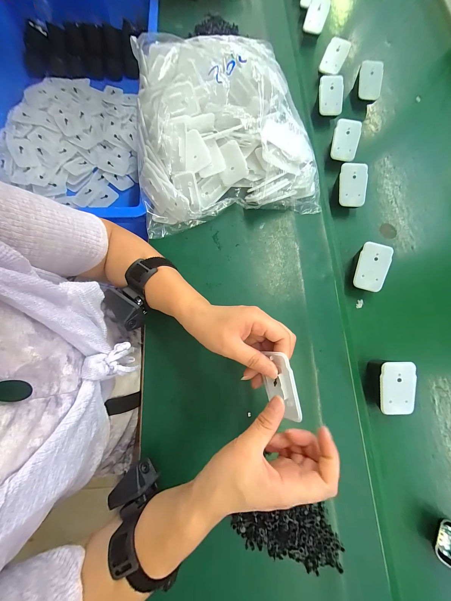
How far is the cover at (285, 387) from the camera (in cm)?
22.3
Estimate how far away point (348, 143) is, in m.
0.38
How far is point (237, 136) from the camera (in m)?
0.31
